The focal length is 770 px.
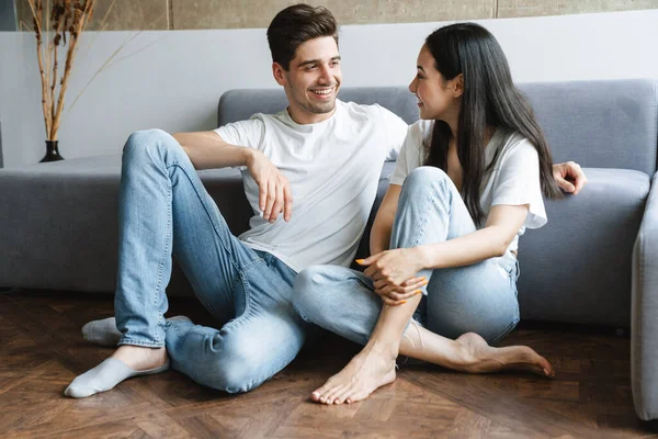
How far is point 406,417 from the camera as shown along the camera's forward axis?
5.32 feet

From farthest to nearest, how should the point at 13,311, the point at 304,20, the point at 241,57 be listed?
the point at 241,57, the point at 13,311, the point at 304,20

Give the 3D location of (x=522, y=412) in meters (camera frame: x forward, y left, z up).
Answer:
(1.63, -0.41, -0.41)

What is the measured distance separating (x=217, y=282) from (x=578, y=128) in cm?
139

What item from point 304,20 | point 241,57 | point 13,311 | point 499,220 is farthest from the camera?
point 241,57

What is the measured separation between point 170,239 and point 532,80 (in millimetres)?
1740

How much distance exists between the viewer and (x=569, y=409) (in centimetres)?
164

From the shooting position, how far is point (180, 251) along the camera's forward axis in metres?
1.93

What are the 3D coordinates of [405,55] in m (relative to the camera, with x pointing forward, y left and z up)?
(3.17, -0.31, 0.68)

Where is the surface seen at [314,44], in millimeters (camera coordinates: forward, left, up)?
(2025, 39, 461)

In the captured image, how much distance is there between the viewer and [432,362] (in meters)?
1.88

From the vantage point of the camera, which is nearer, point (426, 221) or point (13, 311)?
point (426, 221)

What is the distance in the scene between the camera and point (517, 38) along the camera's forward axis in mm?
3006

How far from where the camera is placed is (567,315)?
7.21ft

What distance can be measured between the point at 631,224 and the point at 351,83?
1511mm

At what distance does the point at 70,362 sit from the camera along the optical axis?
80.3 inches

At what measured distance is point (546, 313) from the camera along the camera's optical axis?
87.2 inches

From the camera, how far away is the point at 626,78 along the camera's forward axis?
9.11 feet

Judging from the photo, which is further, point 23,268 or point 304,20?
point 23,268

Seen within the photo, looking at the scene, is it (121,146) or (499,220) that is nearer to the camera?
(499,220)

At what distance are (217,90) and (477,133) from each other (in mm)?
1900

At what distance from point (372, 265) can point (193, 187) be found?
51 cm

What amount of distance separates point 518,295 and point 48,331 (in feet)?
4.63
